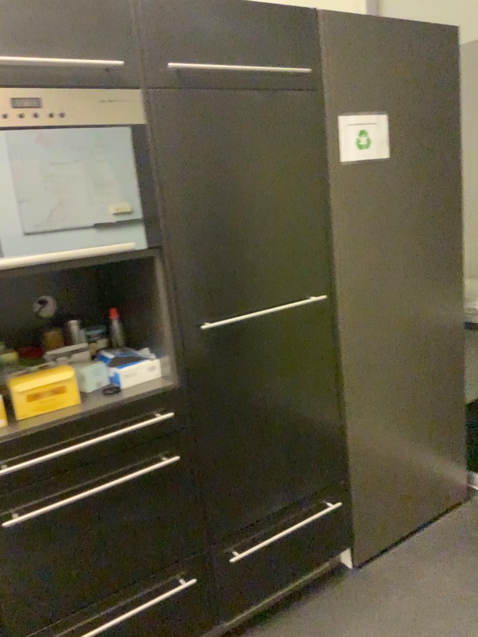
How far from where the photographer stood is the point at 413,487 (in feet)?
6.88

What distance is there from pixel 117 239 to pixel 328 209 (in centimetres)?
71

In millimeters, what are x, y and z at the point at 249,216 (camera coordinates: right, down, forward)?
(31, -270, 1515)

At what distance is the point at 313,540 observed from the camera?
5.99 ft

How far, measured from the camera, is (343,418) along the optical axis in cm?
184

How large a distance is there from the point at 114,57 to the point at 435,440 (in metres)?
1.79

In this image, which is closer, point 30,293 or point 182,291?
point 182,291

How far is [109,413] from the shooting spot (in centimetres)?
135

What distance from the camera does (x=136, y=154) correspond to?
4.28 ft

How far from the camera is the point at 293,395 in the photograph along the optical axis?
5.56 feet

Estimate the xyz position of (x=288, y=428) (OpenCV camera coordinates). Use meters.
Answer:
(0.16, 0.37, 1.70)

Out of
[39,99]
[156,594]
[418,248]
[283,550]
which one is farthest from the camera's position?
[418,248]

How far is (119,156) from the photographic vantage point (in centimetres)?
129

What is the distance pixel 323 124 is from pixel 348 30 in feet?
0.99

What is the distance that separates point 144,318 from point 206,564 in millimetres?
752

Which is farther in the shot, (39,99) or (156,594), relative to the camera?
(156,594)

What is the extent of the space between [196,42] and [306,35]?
382mm

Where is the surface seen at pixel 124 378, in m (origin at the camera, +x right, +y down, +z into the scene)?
(-0.31, 0.18, 1.44)

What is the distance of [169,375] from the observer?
57.8 inches

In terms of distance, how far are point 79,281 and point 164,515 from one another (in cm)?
82

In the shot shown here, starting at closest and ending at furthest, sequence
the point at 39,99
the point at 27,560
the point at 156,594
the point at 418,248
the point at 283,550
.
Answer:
the point at 39,99 → the point at 27,560 → the point at 156,594 → the point at 283,550 → the point at 418,248

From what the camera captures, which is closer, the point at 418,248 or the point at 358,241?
the point at 358,241

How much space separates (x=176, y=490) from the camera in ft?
4.92
